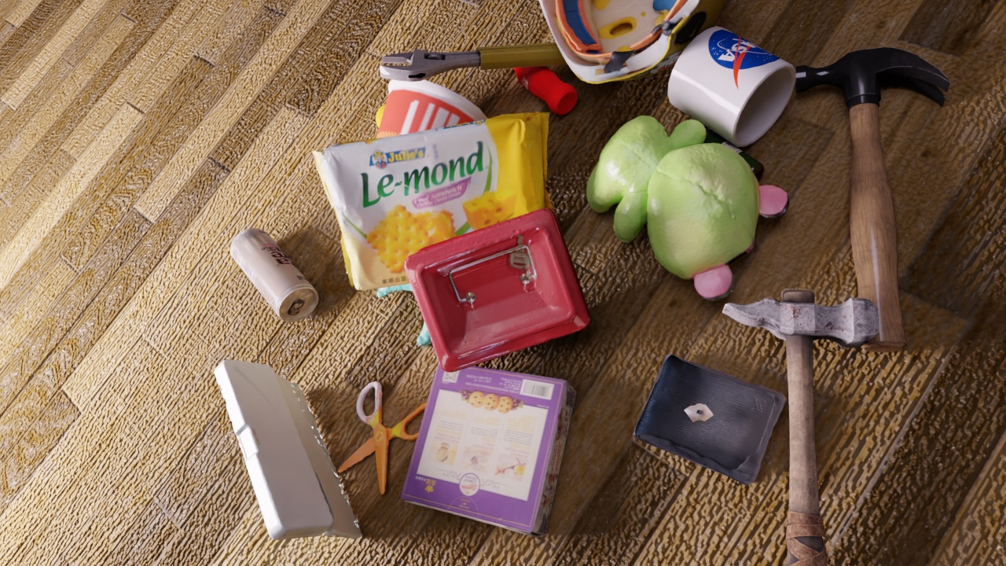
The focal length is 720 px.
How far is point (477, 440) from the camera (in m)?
0.70
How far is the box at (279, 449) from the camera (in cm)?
73.8
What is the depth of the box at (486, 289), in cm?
71.7
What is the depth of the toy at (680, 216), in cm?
72.1
